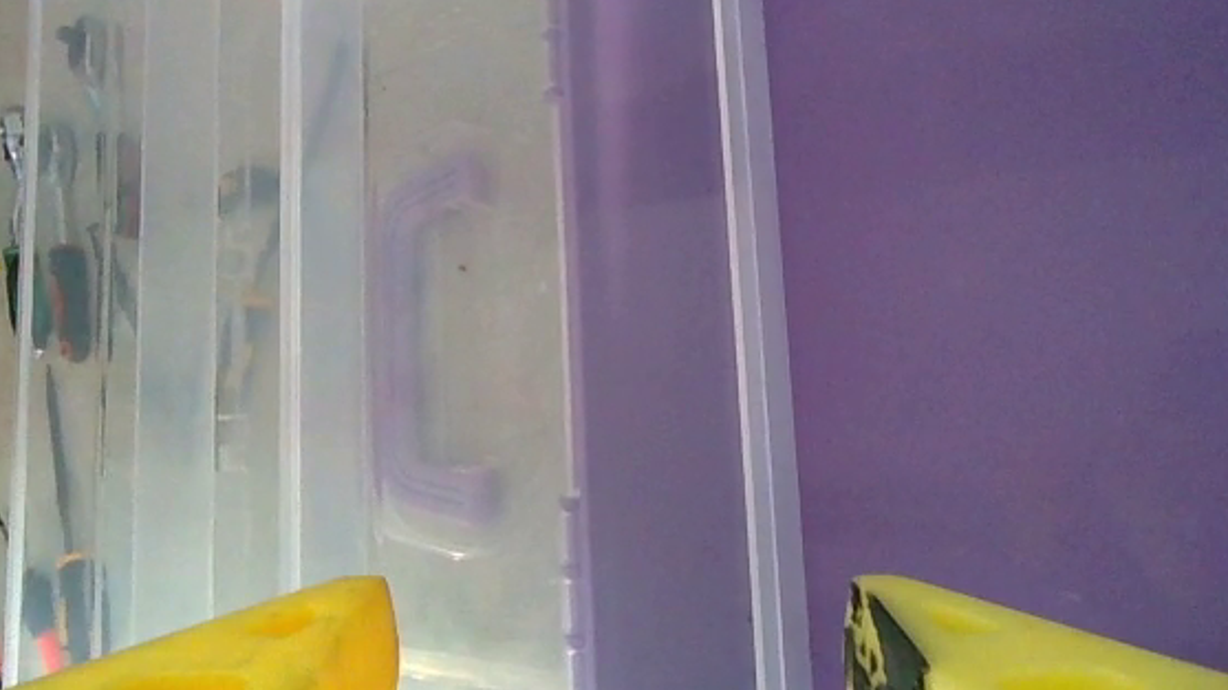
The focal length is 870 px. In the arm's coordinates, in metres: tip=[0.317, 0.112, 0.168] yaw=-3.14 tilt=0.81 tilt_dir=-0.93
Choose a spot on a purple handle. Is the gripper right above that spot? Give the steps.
Purple handle: pixel (455, 492)
Going straight down, the gripper lands at: (938, 509)
Offset right in the image ≈ -0.169 m
Offset up in the image ≈ 0.000 m
Image right, in the arm's axes = (cos(yaw), sin(yaw)) = (cos(-3.14), sin(-3.14)) = (-1.000, -0.002)
Image up, in the arm's axes = (-sin(yaw), cos(yaw)) = (0.002, -1.000)
Move = offset right × image right + offset up × image up = -0.169 × (-1.000, -0.002) + 0.000 × (0.002, -1.000) = (0.169, 0.000) m
Goal = tip + move = (0.317, 0.112) + (0.169, 0.000) = (0.486, 0.112) m
Length of the move = √(0.169² + 0.000²) = 0.169 m
Lined up (within 0.02 m)? 0.169 ≥ 0.02, so no
